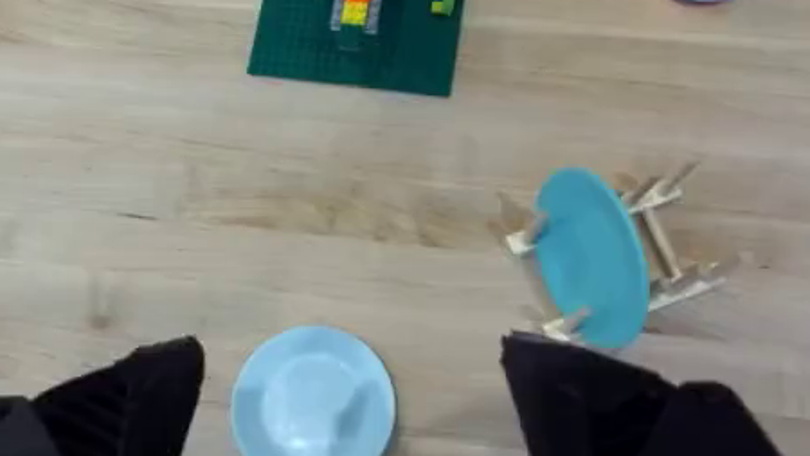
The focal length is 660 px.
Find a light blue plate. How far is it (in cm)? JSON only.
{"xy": [312, 408], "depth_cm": 45.8}
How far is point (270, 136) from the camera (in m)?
0.51
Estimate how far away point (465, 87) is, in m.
0.50
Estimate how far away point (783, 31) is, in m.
0.49
